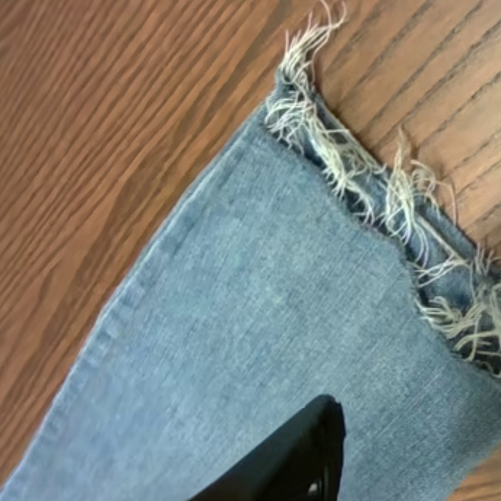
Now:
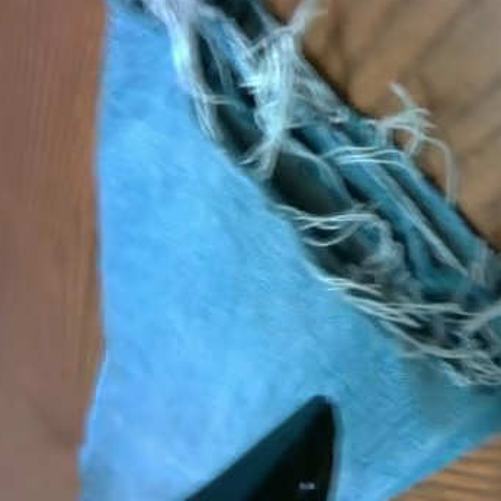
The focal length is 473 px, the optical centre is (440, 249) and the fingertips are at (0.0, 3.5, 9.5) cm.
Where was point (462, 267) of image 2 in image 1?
[462, 267]
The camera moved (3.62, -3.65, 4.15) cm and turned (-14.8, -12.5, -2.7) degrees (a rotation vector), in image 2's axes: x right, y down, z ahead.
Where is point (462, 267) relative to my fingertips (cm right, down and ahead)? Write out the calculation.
Same point in image 1: (462, 267)
Lens distortion: small
Corrected for the turn = (462, 267) rotated by (14.8, 12.5, 2.7) degrees = (573, 145)
Parallax in y = 145 − 267 = -122 px
Pixels from centre = 145 − 249 = -104 px
Depth = (focal length × move down − pixels from centre × move ahead) / parallax = (473 × (-3.65) − (-104) × 4.15) / (-122) = (-1726.45 − (-431.6)) / (-122) = -1294.85 / (-122) = 10.6 cm
Right of the camera = (x − centre x) × depth / focal length = (462 − 440) × 10.6 / 473 = 0.5 cm
Down from the camera = (y − centre y) × depth / focal length = (267 − 249) × 10.6 / 473 = 0.4 cm
Offset = (right, down, depth) − fingertips = (0.5, 0.4, 10.6) − (0.0, 3.5, 9.5) = (0.5, -3.1, 1.1) cm
Between the fingers? no
